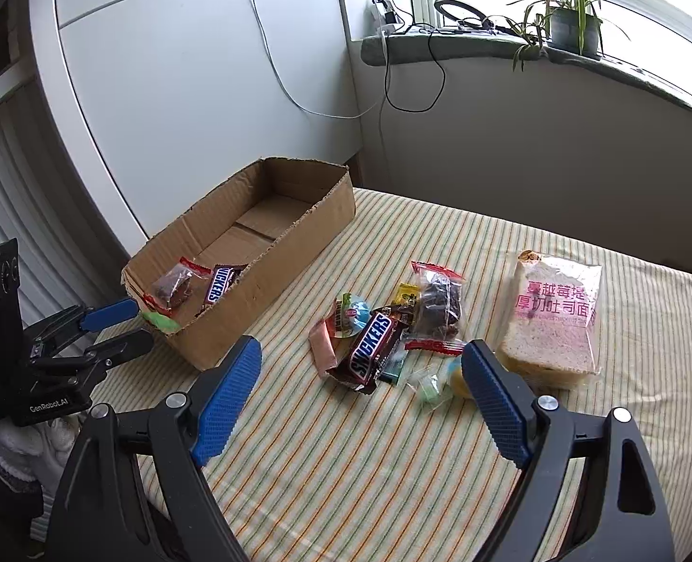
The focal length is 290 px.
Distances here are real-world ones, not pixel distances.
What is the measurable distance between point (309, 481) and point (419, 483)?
0.245ft

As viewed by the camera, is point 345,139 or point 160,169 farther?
point 345,139

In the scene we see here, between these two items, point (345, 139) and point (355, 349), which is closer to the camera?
point (355, 349)

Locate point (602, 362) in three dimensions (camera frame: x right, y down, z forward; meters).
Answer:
(0.220, 0.076, 0.174)

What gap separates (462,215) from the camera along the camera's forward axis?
32.6cm

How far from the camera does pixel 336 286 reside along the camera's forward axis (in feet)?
0.94

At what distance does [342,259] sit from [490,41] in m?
0.56

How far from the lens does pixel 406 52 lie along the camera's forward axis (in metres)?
0.52

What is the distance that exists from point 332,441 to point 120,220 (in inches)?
14.61

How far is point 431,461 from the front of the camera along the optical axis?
0.17 m

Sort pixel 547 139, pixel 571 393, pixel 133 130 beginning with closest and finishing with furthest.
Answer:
1. pixel 571 393
2. pixel 133 130
3. pixel 547 139

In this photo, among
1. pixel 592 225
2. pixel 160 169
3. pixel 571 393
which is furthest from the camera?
pixel 592 225

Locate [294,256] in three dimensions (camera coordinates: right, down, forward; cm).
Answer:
(-5.0, -2.3, 28.2)

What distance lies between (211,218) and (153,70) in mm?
242

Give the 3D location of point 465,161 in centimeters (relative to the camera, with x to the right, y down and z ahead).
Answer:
(29.3, -29.1, 64.0)

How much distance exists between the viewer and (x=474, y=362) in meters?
0.10

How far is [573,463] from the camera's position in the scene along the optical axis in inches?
5.25

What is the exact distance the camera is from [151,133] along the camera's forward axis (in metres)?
0.31

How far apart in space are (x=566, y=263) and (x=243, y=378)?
254 millimetres

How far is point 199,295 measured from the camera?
0.989 ft

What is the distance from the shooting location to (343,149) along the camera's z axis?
28.00 inches

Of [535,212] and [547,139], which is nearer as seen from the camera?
[547,139]

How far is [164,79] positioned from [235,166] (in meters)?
0.21
